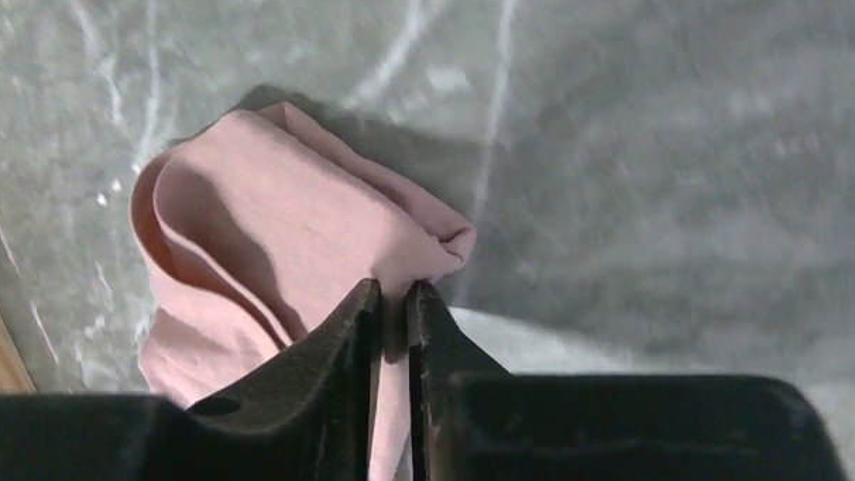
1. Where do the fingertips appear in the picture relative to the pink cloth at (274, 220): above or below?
below
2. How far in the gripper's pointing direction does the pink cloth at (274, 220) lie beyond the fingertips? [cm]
2.1
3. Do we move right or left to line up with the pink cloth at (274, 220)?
left
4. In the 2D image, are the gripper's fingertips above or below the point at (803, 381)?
above
